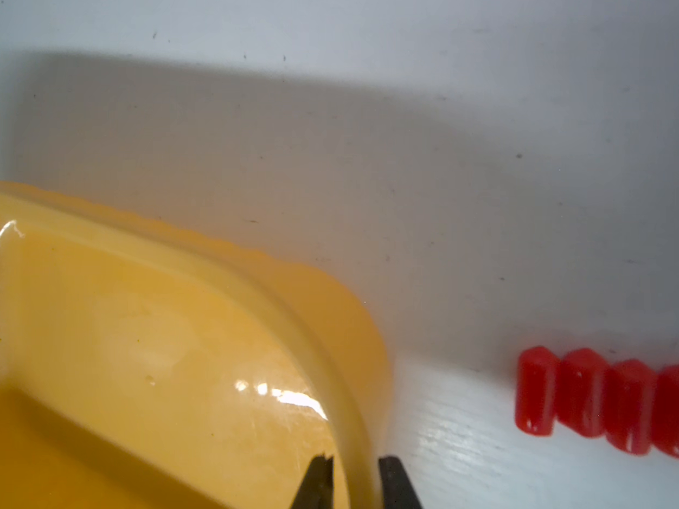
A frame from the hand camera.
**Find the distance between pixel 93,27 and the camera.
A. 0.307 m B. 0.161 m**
B

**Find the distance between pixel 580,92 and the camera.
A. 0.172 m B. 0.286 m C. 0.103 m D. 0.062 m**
C

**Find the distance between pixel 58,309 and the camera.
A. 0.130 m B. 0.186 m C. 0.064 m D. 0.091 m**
B

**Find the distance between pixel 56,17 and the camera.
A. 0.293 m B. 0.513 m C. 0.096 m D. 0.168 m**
D

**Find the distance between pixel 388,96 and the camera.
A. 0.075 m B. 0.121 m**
B

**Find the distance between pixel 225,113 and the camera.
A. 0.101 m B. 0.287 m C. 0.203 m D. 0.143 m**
D

